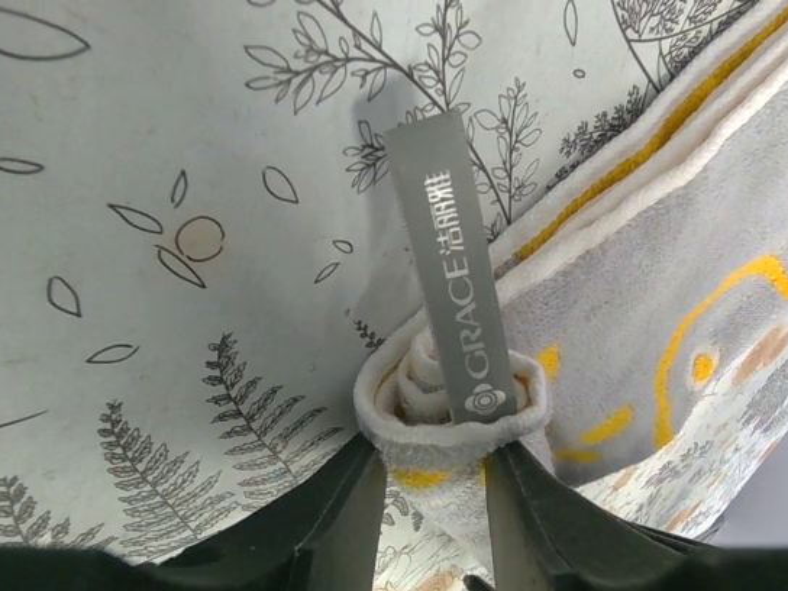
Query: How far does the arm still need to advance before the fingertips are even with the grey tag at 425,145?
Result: About 0.7 cm along the axis.
